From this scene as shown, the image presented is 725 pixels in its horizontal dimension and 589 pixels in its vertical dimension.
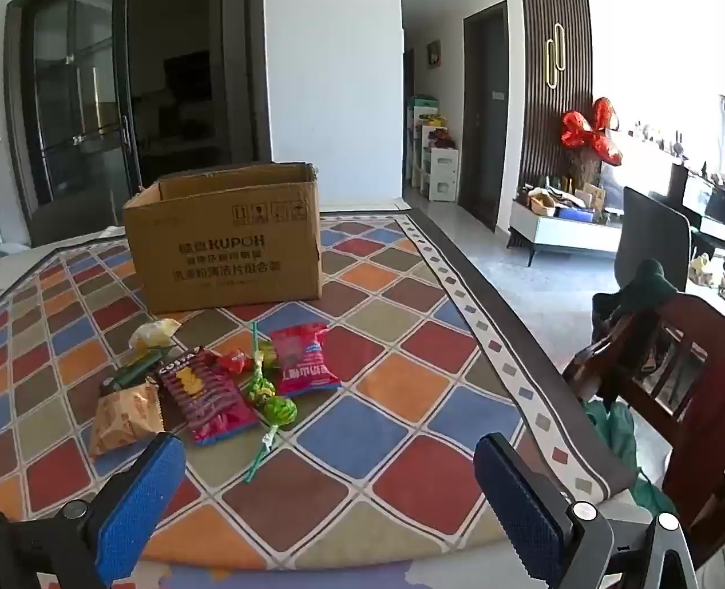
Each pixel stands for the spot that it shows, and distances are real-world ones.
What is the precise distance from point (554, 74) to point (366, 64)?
1.643 metres

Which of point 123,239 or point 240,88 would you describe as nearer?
point 123,239

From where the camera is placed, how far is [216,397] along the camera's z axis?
0.255 meters

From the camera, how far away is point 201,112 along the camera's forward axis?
2953 mm

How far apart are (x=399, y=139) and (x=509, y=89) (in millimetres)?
1538

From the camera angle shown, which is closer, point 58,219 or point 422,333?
point 422,333

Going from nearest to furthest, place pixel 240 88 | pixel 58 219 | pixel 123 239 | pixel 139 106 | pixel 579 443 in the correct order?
pixel 579 443 → pixel 123 239 → pixel 58 219 → pixel 240 88 → pixel 139 106

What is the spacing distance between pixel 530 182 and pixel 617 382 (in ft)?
7.764

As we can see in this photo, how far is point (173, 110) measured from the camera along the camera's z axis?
288.8 centimetres

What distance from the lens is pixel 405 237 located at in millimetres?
645

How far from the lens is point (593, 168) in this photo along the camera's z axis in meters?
2.189

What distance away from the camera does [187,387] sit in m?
0.264

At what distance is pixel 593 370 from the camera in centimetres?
42.7

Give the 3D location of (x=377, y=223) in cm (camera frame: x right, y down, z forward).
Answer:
(3.1, -14.4, 71.2)

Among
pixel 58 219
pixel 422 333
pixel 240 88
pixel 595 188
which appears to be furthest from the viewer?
pixel 595 188

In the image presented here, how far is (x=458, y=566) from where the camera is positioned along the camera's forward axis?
6.45 inches

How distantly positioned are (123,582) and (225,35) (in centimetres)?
194.2

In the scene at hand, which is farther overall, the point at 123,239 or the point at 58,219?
the point at 58,219

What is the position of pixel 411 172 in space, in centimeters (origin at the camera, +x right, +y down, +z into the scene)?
(58.4, -142.7, 394.9)

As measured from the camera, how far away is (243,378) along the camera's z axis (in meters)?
0.313

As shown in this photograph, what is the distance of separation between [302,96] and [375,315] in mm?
1324

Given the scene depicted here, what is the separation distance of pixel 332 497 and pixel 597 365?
42.9 cm

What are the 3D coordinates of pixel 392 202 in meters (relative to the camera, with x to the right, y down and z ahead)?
(0.078, -0.230, 0.864)
